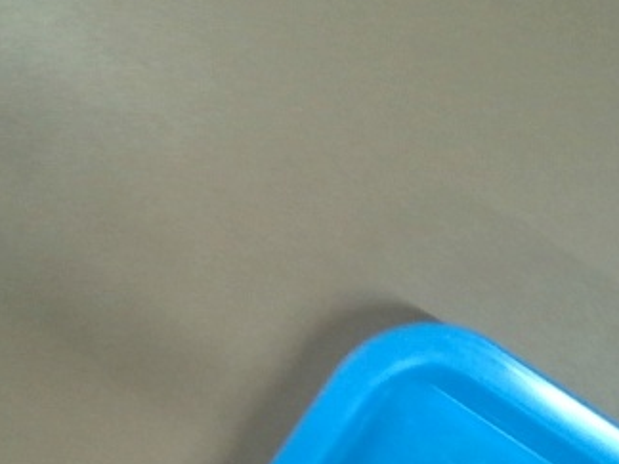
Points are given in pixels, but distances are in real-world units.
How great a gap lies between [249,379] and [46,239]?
3.76 inches

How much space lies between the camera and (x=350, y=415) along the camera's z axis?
247mm

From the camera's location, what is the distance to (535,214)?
282 millimetres

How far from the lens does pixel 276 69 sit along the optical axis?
0.283 metres

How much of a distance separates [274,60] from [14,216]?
11.6cm

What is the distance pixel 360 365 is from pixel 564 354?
0.269 feet

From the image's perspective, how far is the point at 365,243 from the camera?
0.921ft

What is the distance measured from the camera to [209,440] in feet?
0.909

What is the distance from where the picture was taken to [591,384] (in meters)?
0.279

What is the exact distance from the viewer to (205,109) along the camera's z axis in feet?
0.926

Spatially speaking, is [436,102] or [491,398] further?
[436,102]

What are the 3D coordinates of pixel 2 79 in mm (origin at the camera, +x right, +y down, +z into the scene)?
(-119, -59, 282)

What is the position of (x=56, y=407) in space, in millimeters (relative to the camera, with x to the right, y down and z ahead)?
(-100, 69, 277)

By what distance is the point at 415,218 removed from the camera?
0.281 meters

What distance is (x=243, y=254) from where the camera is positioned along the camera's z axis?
0.280 meters

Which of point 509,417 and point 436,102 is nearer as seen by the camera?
point 509,417

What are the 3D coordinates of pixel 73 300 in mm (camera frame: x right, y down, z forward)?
(-92, 26, 279)

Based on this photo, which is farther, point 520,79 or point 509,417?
point 520,79

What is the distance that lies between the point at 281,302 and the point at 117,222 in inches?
2.75

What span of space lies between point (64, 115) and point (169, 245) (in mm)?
64

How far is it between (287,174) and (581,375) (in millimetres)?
129
